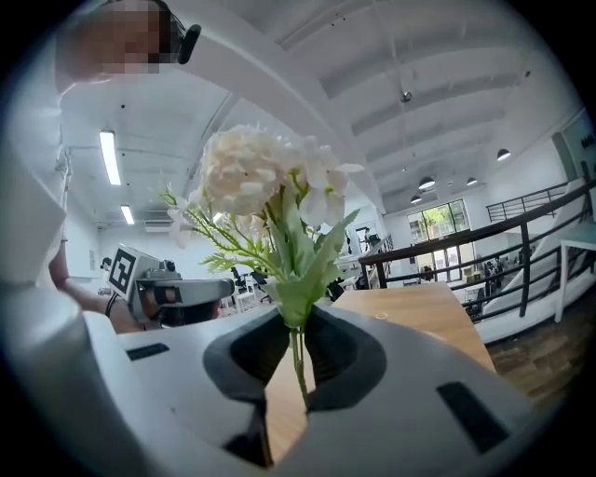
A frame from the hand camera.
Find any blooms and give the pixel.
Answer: x=261, y=177
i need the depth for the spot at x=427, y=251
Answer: 2.9 feet
